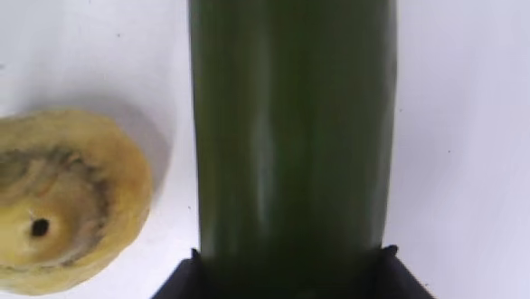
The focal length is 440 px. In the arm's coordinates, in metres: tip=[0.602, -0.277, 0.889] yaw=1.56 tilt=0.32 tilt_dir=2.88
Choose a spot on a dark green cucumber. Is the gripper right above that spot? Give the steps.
Dark green cucumber: pixel (294, 65)
Spot straight below the gripper: (287, 283)
Gap right in the image: about -0.002 m
Gap up in the image: about 0.054 m
Image right, in the arm's axes = (cos(yaw), sin(yaw)) = (cos(1.56), sin(1.56)) = (0.011, 1.000)
Image up, in the arm's axes = (-sin(yaw), cos(yaw)) = (-1.000, 0.011)
Move = gap right * image right + gap up * image up = -0.002 * (0.011, 1.000) + 0.054 * (-1.000, 0.011) = (-0.054, -0.001) m
Target = tip + move = (0.602, -0.277) + (-0.054, -0.001) = (0.548, -0.278) m
Length of the move = sqrt((-0.054)^2 + (-0.001)^2) = 0.054 m
Lined up (within 0.02 m)? 0.054 >= 0.02, so no
